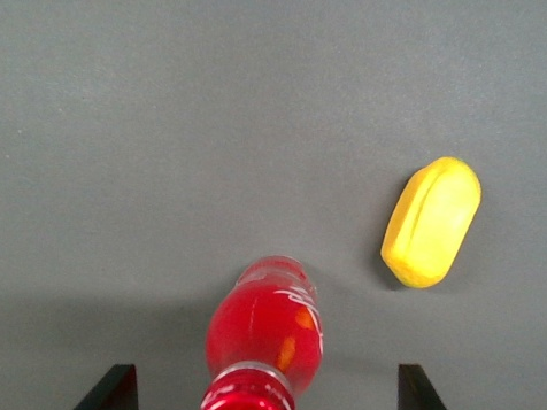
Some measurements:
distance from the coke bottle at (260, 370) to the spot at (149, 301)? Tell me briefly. roughly 199 millimetres
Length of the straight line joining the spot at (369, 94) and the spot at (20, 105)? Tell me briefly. approx 237 millimetres
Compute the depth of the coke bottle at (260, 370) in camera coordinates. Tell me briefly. About 127 millimetres.
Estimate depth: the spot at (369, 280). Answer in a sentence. I'd say 301 millimetres.
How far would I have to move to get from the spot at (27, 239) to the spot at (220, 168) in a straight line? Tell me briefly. Roughly 142 millimetres in a straight line.
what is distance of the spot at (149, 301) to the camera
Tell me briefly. 307 millimetres or so.
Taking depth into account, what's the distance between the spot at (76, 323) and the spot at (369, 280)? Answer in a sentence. They're about 205 millimetres apart.
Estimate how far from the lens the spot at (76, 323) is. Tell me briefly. Roughly 309 millimetres from the viewpoint.
